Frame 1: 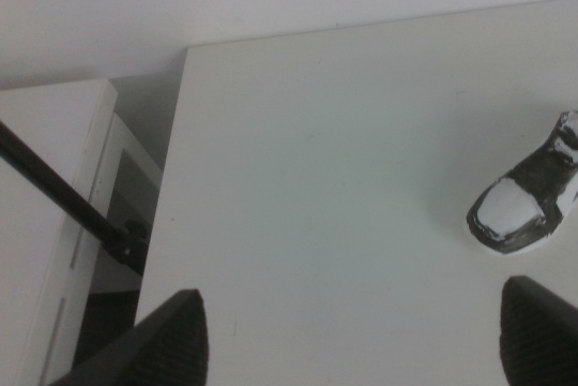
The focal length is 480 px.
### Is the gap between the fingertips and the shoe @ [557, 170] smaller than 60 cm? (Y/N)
Y

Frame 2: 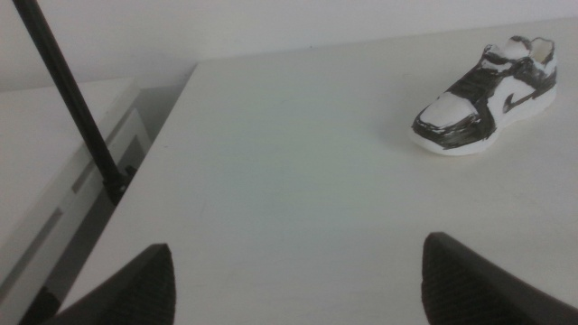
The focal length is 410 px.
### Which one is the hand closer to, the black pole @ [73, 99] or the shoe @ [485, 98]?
shoe

